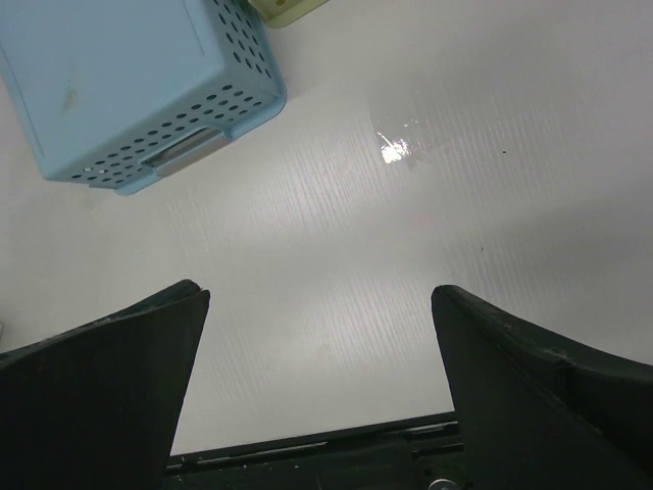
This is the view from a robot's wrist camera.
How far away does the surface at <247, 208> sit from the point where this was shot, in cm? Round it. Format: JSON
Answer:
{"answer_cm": 36}
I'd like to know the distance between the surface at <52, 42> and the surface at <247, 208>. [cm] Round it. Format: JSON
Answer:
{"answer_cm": 20}
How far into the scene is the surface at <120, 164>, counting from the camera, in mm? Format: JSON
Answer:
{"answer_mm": 343}
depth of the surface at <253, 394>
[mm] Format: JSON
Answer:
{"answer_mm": 386}
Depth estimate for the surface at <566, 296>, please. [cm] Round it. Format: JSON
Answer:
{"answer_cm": 30}
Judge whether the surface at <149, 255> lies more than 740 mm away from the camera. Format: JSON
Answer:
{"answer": false}
